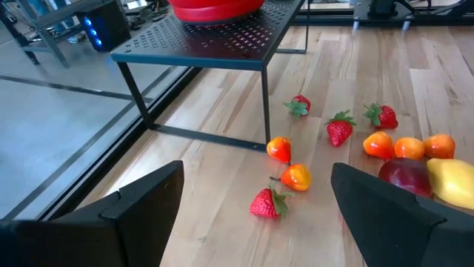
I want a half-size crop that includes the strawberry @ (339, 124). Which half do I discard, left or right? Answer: left
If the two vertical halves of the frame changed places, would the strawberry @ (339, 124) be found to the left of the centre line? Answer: yes
